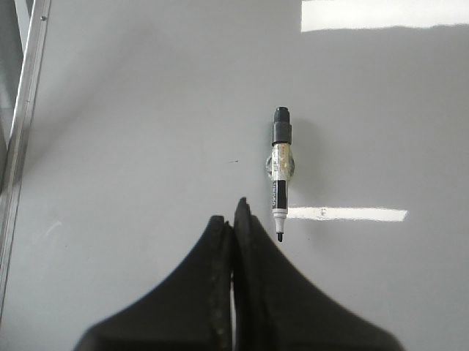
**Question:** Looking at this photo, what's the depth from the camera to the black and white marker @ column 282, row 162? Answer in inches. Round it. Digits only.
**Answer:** 14

